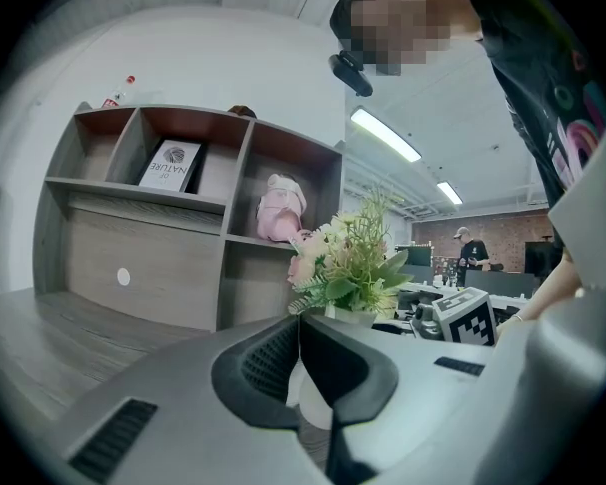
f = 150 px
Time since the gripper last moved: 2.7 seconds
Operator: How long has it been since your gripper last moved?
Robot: 2.7 seconds
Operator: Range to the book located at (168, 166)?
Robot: 32.9 cm
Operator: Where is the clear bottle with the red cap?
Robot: On top of the shelf unit
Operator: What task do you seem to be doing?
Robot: Possibly handling or arranging a flower bouquet
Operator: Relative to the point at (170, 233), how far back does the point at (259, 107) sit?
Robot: 10.8 cm
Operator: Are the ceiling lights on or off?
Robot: The ceiling lights are on.
